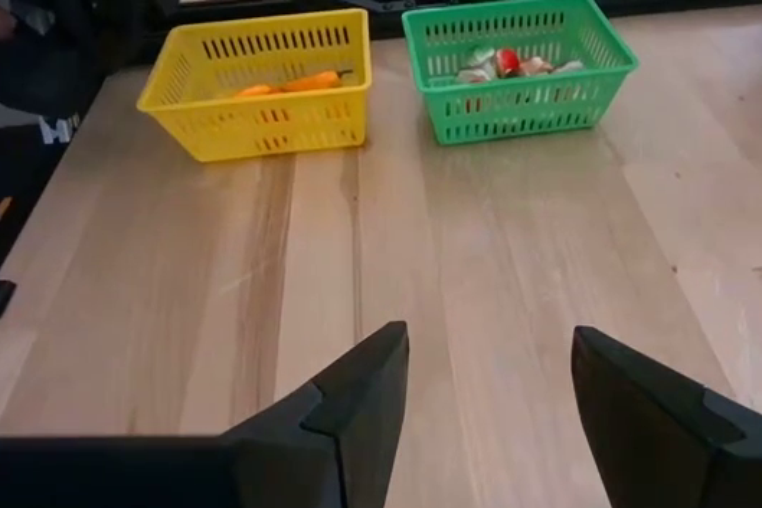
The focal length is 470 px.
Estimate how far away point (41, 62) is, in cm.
35.7
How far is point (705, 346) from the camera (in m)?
0.251
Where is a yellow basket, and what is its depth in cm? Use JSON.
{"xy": [225, 56], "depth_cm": 37.9}
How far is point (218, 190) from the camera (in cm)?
33.3
